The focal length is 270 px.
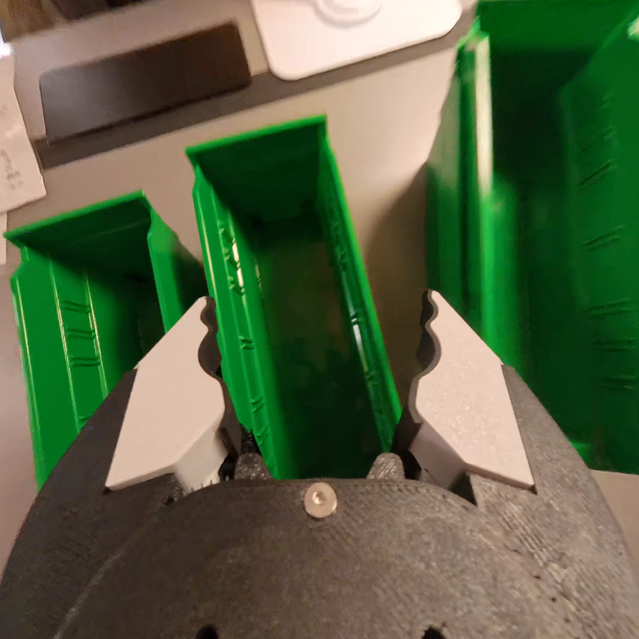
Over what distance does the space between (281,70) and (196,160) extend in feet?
0.690

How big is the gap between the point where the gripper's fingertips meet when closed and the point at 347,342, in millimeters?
125

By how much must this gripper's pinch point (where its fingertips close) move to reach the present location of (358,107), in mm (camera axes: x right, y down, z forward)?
(44, -224, 152)

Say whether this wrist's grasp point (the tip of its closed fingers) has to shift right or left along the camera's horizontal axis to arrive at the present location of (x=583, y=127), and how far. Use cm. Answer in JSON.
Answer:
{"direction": "right", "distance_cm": 19.4}

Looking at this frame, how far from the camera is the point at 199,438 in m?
0.065

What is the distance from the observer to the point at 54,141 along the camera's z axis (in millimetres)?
319

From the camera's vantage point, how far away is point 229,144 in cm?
19.4

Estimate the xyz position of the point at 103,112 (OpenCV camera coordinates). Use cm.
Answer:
(-25.9, -24.8, 32.1)

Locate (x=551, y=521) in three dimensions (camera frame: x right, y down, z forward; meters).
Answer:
(0.044, 0.038, 0.051)

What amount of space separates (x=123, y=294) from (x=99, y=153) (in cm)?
18.3

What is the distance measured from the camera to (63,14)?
118.6 centimetres

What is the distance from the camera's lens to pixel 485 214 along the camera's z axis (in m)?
0.152

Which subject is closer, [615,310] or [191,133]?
[615,310]

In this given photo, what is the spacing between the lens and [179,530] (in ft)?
0.153

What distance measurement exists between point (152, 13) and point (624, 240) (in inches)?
21.69

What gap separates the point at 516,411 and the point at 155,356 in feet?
0.358

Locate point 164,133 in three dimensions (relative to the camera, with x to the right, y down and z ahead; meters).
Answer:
(-0.181, -0.218, 0.313)

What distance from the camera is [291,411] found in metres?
0.261

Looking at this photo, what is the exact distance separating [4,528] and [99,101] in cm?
47.3

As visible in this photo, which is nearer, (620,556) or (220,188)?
(620,556)

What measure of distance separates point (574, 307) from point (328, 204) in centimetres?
20.6

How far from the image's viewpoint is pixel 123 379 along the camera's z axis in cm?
8.2

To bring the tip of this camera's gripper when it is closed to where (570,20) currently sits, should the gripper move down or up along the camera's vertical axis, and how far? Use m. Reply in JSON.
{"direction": "up", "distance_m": 0.176}

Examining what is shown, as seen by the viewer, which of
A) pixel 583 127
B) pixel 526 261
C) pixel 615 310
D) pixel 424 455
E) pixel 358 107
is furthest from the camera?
pixel 358 107

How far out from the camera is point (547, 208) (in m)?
0.227

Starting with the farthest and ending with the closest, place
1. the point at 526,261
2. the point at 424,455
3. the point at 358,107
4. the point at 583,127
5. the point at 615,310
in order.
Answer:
1. the point at 358,107
2. the point at 526,261
3. the point at 583,127
4. the point at 615,310
5. the point at 424,455
